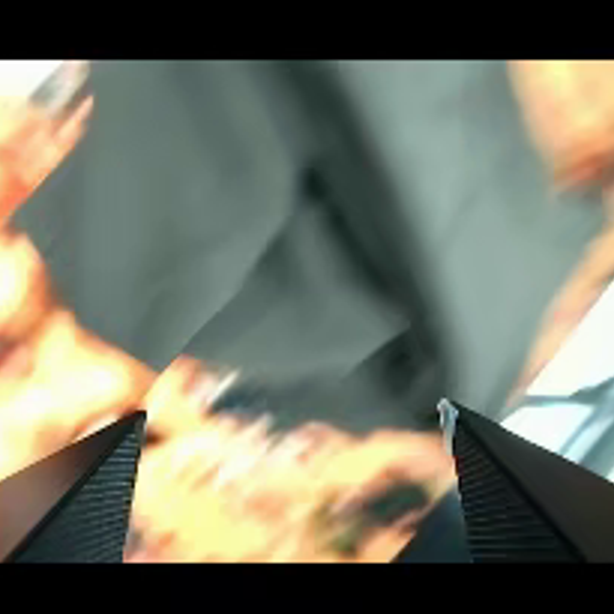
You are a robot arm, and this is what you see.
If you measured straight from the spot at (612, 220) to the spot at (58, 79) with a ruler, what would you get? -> 30.0 centimetres
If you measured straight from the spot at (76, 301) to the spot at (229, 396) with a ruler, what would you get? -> 8.8 centimetres
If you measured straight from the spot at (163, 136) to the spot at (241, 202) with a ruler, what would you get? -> 4.7 centimetres
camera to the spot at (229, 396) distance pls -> 36.0 centimetres
